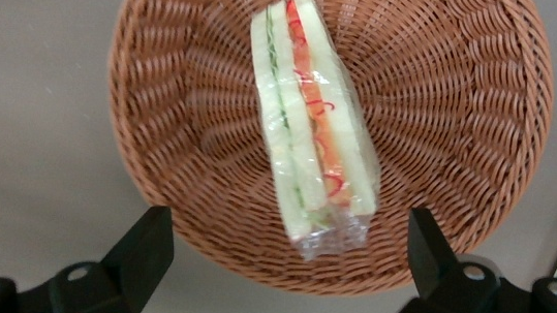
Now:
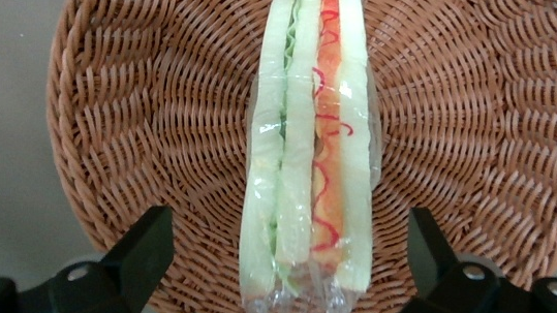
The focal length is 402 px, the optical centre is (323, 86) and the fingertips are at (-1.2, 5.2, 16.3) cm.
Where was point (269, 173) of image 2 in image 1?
[284, 155]
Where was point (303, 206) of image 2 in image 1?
[313, 170]
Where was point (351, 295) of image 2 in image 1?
[364, 218]
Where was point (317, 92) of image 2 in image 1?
[302, 86]
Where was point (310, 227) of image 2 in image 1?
[322, 182]
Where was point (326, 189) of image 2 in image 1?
[326, 153]
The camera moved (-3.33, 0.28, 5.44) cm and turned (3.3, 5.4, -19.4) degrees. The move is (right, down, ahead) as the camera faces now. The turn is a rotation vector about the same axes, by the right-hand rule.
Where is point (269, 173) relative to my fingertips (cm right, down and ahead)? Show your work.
Match in image 1: (284, 155)
Lens distortion: small
Without the rotation = (284, 155) rotated by (-3.3, -5.4, 19.4) degrees = (220, 156)
Disparity in x = 220 - 269 = -49 px
Pixels from centre = 220 - 323 = -103 px
Depth = (focal length · move right - pixels from centre · move ahead) / disparity = (402 · (-3.33) - (-103) · 5.44) / (-49) = (-1338.66 - (-560.32)) / (-49) = -778.34 / (-49) = 15.9 cm
Right of the camera = (x - centre x) · depth / focal length = (269 - 323) · 15.9 / 402 = -2.1 cm
Down from the camera = (y - centre y) · depth / focal length = (173 - 86) · 15.9 / 402 = 3.4 cm
From the fingertips = (right, down, depth) - fingertips = (-2.1, 3.4, 15.9) - (-1.2, 5.2, 16.3) = (-0.9, -1.8, -0.4) cm
Would closing now pinch that exact spot? no
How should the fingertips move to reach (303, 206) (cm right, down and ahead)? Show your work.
Match in image 1: (313, 170)
Lens distortion: small
Without the rotation = (313, 170) rotated by (-3.3, -5.4, 19.4) degrees = (243, 180)
Disparity in x = 243 - 303 = -60 px
Pixels from centre = 243 - 323 = -80 px
Depth = (focal length · move right - pixels from centre · move ahead) / disparity = (402 · (-3.33) - (-80) · 5.44) / (-60) = (-1338.66 - (-435.2)) / (-60) = -903.46 / (-60) = 15.1 cm
Right of the camera = (x - centre x) · depth / focal length = (303 - 323) · 15.1 / 402 = -0.8 cm
Down from the camera = (y - centre y) · depth / focal length = (206 - 86) · 15.1 / 402 = 4.5 cm
From the fingertips = (right, down, depth) - fingertips = (-0.8, 4.5, 15.1) - (-1.2, 5.2, 16.3) = (0.4, -0.7, -1.2) cm
Would closing now pinch that exact spot? yes
